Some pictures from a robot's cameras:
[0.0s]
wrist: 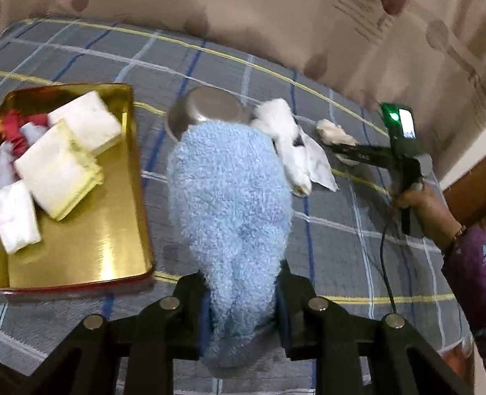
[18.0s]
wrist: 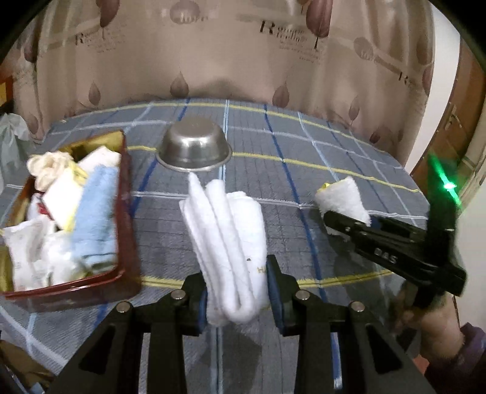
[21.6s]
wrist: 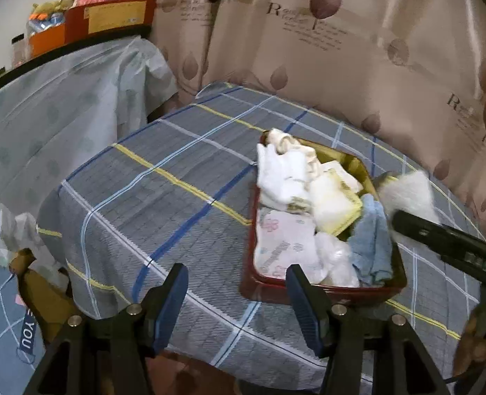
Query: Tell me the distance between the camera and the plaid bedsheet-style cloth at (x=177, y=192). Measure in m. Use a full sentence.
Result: In this image, the depth of the plaid bedsheet-style cloth at (x=177, y=192) is roughly 0.263 metres.
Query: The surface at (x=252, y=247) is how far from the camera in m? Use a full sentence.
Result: The surface at (x=252, y=247) has a depth from the camera of 0.178 metres.
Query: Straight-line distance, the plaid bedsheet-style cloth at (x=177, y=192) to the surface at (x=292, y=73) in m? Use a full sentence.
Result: Going straight from the plaid bedsheet-style cloth at (x=177, y=192) to the surface at (x=292, y=73) covers 0.488 metres.
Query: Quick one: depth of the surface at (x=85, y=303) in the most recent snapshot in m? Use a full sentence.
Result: The distance from the camera to the surface at (x=85, y=303) in the most recent snapshot is 0.246 metres.
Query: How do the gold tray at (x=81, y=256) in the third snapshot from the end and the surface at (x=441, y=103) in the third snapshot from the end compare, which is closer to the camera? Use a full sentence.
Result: Of the surface at (x=441, y=103) in the third snapshot from the end and the gold tray at (x=81, y=256) in the third snapshot from the end, the one nearer the lens is the gold tray at (x=81, y=256) in the third snapshot from the end.
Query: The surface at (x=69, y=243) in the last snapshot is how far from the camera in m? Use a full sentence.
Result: The distance between the lens and the surface at (x=69, y=243) in the last snapshot is 0.222 metres.
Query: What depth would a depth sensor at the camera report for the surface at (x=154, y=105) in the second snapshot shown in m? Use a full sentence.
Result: The surface at (x=154, y=105) in the second snapshot shown sits 0.407 metres from the camera.
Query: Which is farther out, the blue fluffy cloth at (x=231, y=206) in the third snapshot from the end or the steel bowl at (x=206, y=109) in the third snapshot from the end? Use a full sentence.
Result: Between the blue fluffy cloth at (x=231, y=206) in the third snapshot from the end and the steel bowl at (x=206, y=109) in the third snapshot from the end, the object deeper in the scene is the steel bowl.
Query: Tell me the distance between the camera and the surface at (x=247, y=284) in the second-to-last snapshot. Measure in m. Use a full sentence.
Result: The distance from the camera to the surface at (x=247, y=284) in the second-to-last snapshot is 0.094 metres.
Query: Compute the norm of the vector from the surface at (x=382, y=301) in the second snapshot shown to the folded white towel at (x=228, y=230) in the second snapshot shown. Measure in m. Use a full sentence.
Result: The distance from the surface at (x=382, y=301) in the second snapshot shown to the folded white towel at (x=228, y=230) in the second snapshot shown is 0.213 metres.
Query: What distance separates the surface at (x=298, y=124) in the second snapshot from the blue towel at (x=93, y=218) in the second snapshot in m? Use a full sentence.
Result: The vector from the surface at (x=298, y=124) in the second snapshot to the blue towel at (x=93, y=218) in the second snapshot has a length of 0.493 metres.
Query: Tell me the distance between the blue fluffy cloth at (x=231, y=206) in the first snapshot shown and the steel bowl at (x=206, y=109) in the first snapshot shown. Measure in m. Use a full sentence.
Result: The actual distance between the blue fluffy cloth at (x=231, y=206) in the first snapshot shown and the steel bowl at (x=206, y=109) in the first snapshot shown is close to 0.246 metres.
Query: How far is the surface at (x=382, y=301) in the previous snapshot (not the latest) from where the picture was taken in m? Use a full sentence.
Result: Relative to the camera, the surface at (x=382, y=301) in the previous snapshot (not the latest) sits at a depth of 0.155 metres.
